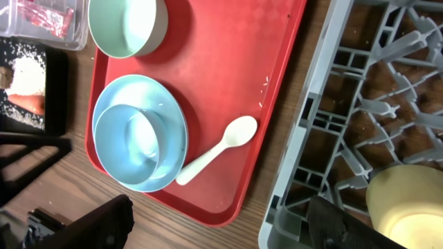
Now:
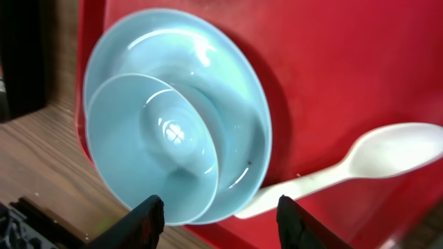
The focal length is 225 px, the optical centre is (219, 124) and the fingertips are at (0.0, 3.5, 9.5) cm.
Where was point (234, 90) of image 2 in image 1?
[171, 111]
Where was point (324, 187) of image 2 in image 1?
[216, 155]
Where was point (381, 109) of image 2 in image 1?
[232, 112]
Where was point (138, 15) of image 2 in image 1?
[120, 78]
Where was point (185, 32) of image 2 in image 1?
[144, 84]
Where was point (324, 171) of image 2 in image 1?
[214, 146]
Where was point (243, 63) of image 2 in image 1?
[171, 98]
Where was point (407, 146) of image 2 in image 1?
[244, 127]
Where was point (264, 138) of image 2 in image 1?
[185, 134]
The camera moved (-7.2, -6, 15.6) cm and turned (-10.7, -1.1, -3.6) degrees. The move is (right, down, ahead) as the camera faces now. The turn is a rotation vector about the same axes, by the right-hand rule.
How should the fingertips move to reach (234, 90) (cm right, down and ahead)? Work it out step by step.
Same point in image 1: (171, 111)
Lens distortion: small
Without the rotation = (171, 111) rotated by (10.7, 1.1, 3.6) degrees = (176, 65)
Shift in x = 176 - 234 = -58 px
Pixels from centre = 176 - 219 = -43 px
Depth = (focal length * move right - pixels from centre * move ahead) / shift = (225 * (-7.2) - (-43) * 15.6) / (-58) = (-1620 - (-670.8)) / (-58) = -949.2 / (-58) = 16.4 cm
Right of the camera = (x - centre x) * depth / focal length = (234 - 219) * 16.4 / 225 = 1.1 cm
Down from the camera = (y - centre y) * depth / focal length = (90 - 124) * 16.4 / 225 = -2.5 cm
Offset = (right, down, depth) - fingertips = (1.1, -2.5, 16.4) - (0.0, 3.5, 9.5) = (1.1, -6.0, 6.9) cm
Between the fingers? no
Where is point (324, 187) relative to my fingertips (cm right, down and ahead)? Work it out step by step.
Same point in image 1: (216, 155)
Lens distortion: small
Without the rotation = (216, 155) rotated by (10.7, 1.1, 3.6) degrees = (220, 113)
Shift in x = 220 - 324 = -104 px
Pixels from centre = 220 - 219 = 1 px
Depth = (focal length * move right - pixels from centre * move ahead) / shift = (225 * (-7.2) - 1 * 15.6) / (-104) = (-1620 - 15.6) / (-104) = -1635.6 / (-104) = 15.7 cm
Right of the camera = (x - centre x) * depth / focal length = (324 - 219) * 15.7 / 225 = 7.3 cm
Down from the camera = (y - centre y) * depth / focal length = (187 - 124) * 15.7 / 225 = 4.4 cm
Offset = (right, down, depth) - fingertips = (7.3, 4.4, 15.7) - (0.0, 3.5, 9.5) = (7.3, 0.9, 6.2) cm
Between the fingers? no
